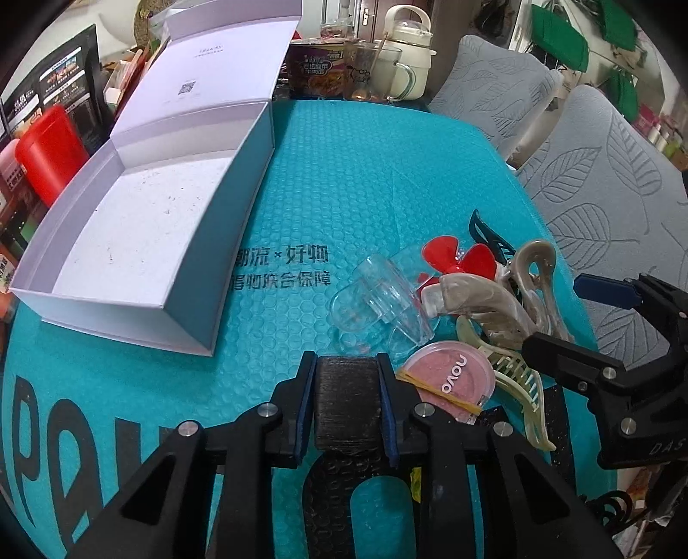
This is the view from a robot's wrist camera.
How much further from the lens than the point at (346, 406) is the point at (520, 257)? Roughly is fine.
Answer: 1 in
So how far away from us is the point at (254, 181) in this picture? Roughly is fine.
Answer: 8 in
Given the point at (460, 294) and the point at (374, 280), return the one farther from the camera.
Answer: the point at (374, 280)
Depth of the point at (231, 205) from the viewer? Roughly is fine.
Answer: 6 in
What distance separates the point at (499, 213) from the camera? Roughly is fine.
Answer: 8 in
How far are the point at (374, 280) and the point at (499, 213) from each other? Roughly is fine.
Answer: 6 in
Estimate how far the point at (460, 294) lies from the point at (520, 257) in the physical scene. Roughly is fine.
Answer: 2 in
